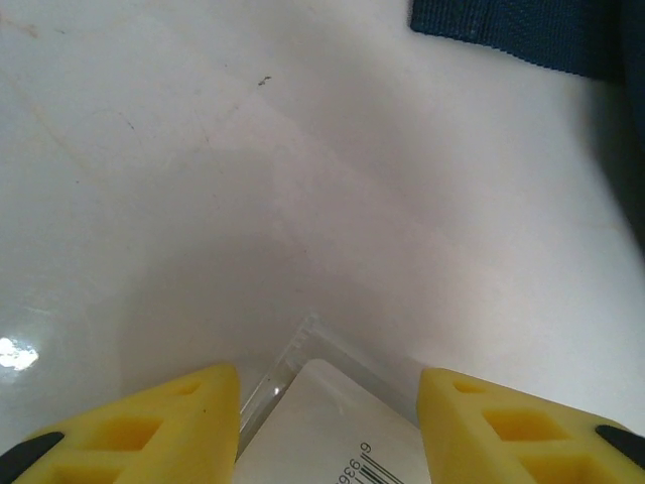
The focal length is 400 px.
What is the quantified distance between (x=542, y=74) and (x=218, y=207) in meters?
0.09

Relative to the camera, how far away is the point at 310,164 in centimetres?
9.0

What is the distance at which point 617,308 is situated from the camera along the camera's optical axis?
0.390 feet

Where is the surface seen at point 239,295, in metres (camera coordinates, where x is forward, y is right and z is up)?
(0.089, -0.019, -0.012)

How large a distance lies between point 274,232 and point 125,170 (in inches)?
1.30

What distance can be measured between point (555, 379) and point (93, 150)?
0.13m

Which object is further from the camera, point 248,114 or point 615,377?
point 615,377

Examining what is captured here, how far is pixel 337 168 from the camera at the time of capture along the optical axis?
0.299 ft

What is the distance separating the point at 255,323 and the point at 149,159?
42 mm

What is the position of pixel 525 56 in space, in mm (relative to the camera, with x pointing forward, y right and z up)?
(99, 51, 46)

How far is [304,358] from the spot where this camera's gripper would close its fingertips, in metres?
0.009

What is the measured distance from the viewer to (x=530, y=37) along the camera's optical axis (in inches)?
3.86

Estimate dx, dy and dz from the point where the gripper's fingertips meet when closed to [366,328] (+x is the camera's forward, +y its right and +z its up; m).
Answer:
(0.004, 0.009, 0.013)

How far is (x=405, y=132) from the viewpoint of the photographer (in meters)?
0.09

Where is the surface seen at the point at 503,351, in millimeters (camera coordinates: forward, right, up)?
(109, 50, -31)

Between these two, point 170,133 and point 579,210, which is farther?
point 579,210

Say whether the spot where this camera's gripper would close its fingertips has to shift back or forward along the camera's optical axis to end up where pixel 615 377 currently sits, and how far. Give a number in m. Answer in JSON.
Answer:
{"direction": "forward", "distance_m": 0.028}

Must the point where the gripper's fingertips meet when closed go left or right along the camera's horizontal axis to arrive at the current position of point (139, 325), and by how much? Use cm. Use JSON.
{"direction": "left", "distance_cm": 4.1}

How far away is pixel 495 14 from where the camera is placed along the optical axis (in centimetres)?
9.4

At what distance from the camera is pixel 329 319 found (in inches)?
3.74

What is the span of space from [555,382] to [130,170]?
0.13m

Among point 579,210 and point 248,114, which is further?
point 579,210

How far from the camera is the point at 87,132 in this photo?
3.04 inches

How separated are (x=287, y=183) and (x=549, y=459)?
0.07 m

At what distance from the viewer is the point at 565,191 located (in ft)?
0.36
